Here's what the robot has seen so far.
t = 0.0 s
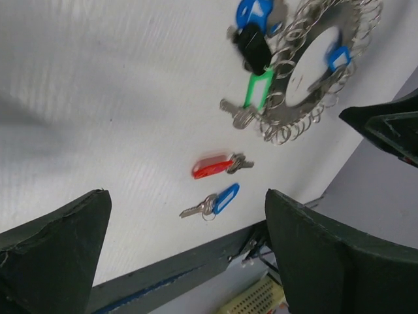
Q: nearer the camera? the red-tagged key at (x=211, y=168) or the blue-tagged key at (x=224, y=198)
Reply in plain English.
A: Going with the red-tagged key.
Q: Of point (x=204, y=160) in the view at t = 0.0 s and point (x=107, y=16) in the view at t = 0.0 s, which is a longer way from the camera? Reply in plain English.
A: Point (x=204, y=160) in the view at t = 0.0 s lies farther out.
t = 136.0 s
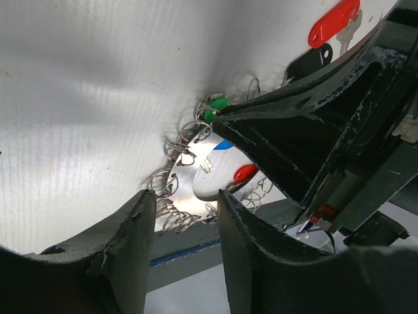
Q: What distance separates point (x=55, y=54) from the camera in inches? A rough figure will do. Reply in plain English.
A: Close to 5 inches.
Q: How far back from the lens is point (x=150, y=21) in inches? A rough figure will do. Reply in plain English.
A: 6 inches, roughly.
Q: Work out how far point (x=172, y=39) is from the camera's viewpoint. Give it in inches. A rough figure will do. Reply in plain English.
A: That's 7 inches.
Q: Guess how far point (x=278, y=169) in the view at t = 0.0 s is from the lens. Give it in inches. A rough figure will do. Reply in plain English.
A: Close to 16 inches.
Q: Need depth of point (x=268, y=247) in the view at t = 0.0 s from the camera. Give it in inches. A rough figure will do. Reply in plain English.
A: 23 inches.
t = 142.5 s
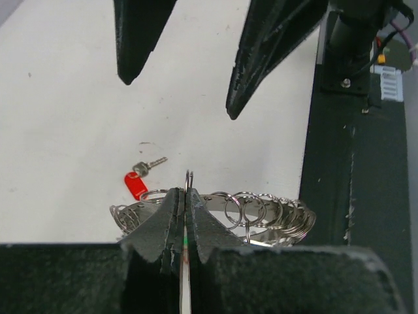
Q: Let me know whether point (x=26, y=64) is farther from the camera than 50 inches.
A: nope
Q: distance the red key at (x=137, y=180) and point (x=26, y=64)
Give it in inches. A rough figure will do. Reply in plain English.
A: approx 14 inches
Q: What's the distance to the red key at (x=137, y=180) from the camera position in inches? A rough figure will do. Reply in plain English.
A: I'd say 16 inches.
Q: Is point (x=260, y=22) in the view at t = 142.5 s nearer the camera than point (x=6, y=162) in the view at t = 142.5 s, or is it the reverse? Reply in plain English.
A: Point (x=260, y=22) in the view at t = 142.5 s.
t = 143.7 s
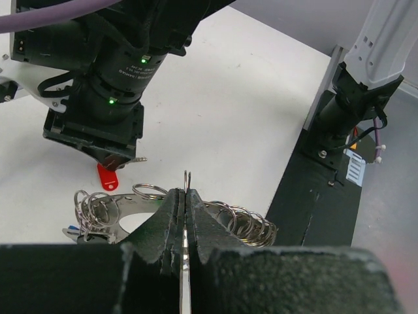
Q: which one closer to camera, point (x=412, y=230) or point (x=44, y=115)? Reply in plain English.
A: Point (x=44, y=115) is closest.
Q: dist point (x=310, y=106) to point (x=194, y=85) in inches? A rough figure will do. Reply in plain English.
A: I'd say 9 inches.
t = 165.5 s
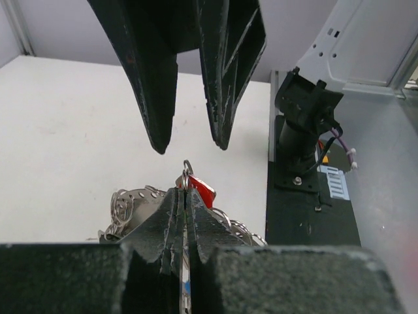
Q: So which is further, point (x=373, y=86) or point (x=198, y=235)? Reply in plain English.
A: I'd go with point (x=373, y=86).
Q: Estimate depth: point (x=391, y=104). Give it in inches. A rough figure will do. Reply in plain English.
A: Around 26 inches.
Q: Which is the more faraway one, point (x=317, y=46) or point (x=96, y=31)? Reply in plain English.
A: Point (x=96, y=31) is further.
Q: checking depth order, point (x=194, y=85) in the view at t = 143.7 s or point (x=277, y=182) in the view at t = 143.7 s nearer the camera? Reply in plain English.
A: Point (x=277, y=182) in the view at t = 143.7 s is closest.
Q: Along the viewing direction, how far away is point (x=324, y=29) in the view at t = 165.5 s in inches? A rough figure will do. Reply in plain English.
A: It's 16 inches away.
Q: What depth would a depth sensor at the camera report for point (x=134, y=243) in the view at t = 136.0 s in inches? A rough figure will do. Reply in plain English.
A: It's about 4 inches away.
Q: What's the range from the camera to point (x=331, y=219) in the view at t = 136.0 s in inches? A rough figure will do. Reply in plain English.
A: 6 inches, roughly.
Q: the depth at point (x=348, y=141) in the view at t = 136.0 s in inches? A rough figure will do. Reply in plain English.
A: The depth is 5 inches.
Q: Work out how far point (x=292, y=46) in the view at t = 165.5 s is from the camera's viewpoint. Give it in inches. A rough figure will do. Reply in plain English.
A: Close to 28 inches.
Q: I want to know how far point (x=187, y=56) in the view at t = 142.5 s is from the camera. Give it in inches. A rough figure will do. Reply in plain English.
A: It's roughly 21 inches from the lens.
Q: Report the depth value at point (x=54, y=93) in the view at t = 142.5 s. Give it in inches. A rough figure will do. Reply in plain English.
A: Looks like 20 inches.
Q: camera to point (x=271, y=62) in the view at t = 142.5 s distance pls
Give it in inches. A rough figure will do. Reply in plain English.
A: Close to 6 inches.
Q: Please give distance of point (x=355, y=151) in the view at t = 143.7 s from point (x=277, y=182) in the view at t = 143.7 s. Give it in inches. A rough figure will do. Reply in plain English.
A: Approximately 7 inches.
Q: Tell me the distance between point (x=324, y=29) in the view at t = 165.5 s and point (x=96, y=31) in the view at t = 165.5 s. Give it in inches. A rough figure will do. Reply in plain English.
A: Estimated: 23 inches.
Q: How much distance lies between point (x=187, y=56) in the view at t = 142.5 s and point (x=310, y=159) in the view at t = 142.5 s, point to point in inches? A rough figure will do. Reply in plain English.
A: Approximately 11 inches.
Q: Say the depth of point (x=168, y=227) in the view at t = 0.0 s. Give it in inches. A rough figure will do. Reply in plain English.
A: That's 11 inches.
